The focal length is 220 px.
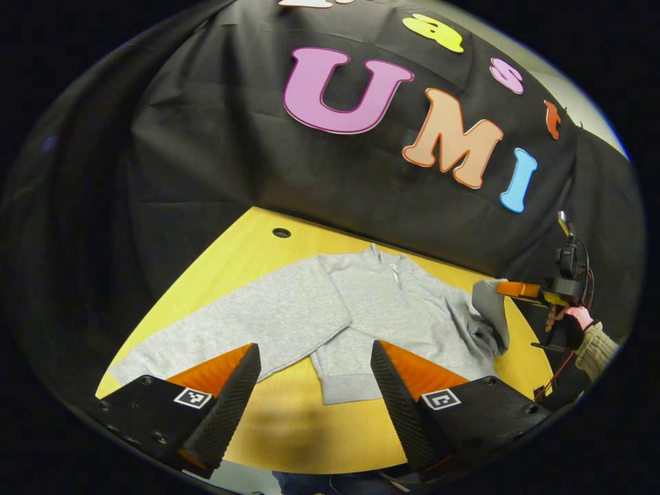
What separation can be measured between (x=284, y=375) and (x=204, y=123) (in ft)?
2.300

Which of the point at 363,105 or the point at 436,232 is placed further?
the point at 436,232

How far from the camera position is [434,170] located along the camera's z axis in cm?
55.8

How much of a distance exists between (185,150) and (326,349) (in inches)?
26.12

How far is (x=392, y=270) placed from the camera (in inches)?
22.10

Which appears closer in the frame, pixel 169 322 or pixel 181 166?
pixel 169 322

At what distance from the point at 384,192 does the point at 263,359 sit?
56.9 cm

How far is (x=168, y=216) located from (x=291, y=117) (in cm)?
49.4

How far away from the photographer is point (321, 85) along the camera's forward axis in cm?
43.6

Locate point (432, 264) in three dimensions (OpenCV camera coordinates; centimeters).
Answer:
(35.1, 6.3, 69.1)

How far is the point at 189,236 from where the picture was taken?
61.2 centimetres

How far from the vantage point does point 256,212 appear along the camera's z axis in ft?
2.235

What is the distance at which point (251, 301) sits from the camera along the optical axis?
35.5 centimetres

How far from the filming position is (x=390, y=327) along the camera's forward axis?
387mm

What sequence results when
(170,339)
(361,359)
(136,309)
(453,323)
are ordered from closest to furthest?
(170,339) < (361,359) < (453,323) < (136,309)

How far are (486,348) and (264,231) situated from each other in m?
0.673

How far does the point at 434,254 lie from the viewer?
0.725 meters

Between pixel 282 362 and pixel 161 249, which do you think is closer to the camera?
pixel 282 362

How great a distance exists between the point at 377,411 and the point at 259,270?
14.57 inches

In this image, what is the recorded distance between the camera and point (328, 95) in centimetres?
45.5

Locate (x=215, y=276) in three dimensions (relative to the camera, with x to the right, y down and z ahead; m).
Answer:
(-0.222, 0.064, 0.383)

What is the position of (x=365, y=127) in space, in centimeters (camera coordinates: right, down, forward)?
(9.9, -36.7, 50.7)

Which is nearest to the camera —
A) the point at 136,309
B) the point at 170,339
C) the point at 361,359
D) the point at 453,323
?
the point at 170,339
